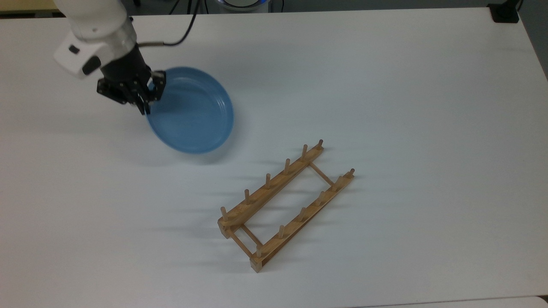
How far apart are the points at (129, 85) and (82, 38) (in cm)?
14.3
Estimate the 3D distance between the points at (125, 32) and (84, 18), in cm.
6.6
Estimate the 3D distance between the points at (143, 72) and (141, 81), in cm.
2.5
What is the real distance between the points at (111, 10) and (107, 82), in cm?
17.1
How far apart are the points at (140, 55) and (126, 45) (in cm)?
5.3
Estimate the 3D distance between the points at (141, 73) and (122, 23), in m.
0.117
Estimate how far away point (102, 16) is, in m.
0.552
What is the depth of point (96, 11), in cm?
53.7
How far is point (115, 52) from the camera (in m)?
0.602
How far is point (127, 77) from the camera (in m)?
0.658
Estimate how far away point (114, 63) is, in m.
0.625
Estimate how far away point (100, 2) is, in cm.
53.2
